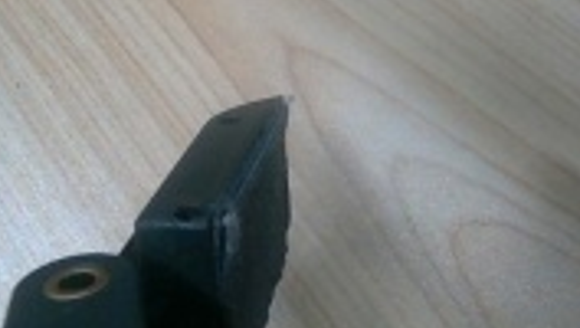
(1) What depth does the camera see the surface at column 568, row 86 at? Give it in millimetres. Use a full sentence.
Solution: From the lens, the surface at column 568, row 86 is about 116 millimetres away.
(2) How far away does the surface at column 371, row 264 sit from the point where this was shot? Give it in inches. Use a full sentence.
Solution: Seen from the camera, the surface at column 371, row 264 lies at a depth of 4.4 inches.
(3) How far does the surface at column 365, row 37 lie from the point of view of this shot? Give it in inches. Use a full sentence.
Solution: Relative to the camera, the surface at column 365, row 37 sits at a depth of 5.1 inches.
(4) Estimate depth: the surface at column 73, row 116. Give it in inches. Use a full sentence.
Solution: In this image, the depth of the surface at column 73, row 116 is roughly 5.4 inches.
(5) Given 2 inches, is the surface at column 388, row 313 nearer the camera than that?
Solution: no
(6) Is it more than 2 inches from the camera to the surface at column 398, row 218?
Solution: yes
